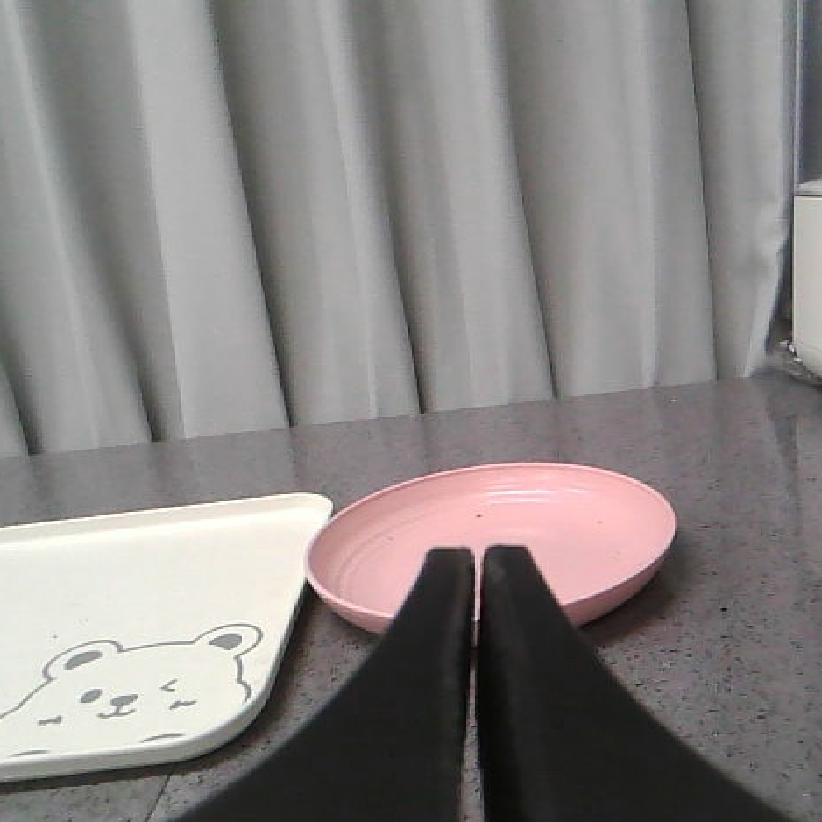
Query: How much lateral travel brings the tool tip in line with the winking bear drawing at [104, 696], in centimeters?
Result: I'd say 16.7 centimeters to the left.
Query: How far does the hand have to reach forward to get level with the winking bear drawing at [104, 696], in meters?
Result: 0.220 meters ahead.
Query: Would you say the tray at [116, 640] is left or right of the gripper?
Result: Hmm, left.
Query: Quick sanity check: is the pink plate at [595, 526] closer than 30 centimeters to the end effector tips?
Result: no
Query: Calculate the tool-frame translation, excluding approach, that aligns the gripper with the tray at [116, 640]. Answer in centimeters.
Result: The alignment correction needed for the tray at [116, 640] in the end effector's frame is 18.2 centimeters to the left and 20.6 centimeters down.
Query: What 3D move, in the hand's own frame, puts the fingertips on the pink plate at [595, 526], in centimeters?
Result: It's 7.0 centimeters to the right, 18.4 centimeters down and 34.3 centimeters forward.
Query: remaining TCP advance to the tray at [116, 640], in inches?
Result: 10.7 inches or so.
